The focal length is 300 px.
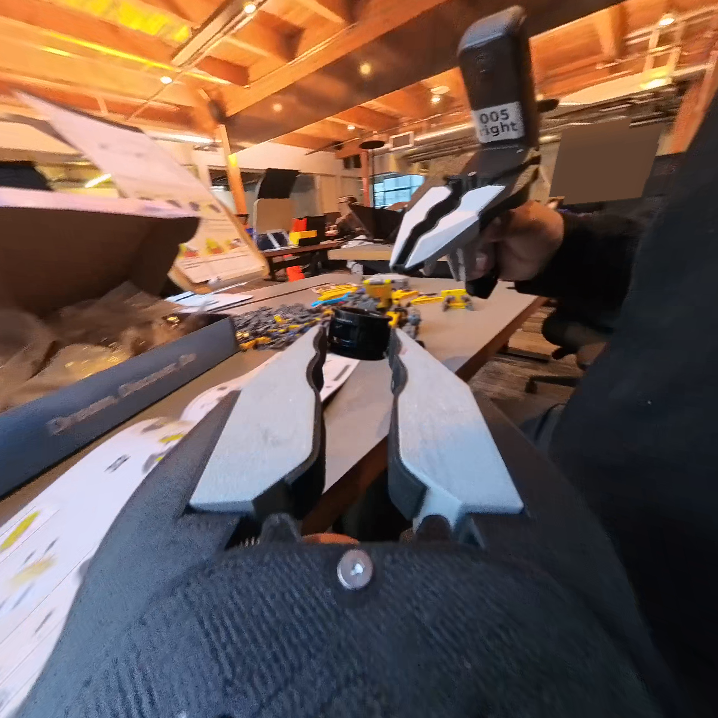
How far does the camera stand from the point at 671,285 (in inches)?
5.73

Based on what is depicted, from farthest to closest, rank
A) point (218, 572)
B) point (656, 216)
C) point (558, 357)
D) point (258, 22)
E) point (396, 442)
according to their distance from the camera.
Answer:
point (258, 22) > point (558, 357) > point (656, 216) > point (396, 442) > point (218, 572)

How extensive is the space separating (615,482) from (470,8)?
16.361ft

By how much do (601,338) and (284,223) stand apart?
2.139 m

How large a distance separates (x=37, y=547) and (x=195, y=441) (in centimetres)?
17.4

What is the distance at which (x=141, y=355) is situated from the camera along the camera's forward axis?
0.984ft

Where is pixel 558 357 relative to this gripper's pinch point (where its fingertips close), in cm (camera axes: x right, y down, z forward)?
(80.7, 0.8, 106.3)

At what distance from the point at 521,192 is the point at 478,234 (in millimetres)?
41

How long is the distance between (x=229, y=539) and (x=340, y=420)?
212 mm

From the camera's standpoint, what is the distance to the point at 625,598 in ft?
0.164

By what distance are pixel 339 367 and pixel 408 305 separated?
11.75 inches

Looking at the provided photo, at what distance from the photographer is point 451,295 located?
22.81 inches

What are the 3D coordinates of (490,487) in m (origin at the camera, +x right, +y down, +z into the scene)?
(0.029, 0.028, 0.066)

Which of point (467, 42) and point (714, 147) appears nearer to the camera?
point (714, 147)

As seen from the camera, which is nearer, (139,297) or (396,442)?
(396,442)

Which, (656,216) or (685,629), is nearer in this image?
(685,629)

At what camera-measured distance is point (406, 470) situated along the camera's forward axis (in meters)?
0.070

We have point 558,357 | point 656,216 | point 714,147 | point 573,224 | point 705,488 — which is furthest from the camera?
point 558,357

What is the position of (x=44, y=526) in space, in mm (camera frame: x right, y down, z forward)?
(-179, 95, 171)

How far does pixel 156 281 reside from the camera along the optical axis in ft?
1.396

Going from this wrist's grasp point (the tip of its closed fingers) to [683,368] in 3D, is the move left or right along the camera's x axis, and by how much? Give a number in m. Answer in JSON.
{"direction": "right", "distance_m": 0.139}

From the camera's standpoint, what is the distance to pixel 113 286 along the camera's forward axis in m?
0.422

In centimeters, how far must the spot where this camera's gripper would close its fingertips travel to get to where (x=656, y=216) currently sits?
21.0

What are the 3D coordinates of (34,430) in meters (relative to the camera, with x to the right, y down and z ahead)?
(-0.240, 0.053, 0.223)

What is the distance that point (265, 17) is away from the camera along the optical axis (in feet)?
13.527

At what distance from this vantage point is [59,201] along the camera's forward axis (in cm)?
25.0

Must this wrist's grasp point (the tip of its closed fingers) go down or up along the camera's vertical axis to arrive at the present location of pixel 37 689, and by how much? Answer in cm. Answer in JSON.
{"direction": "down", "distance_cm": 6.0}
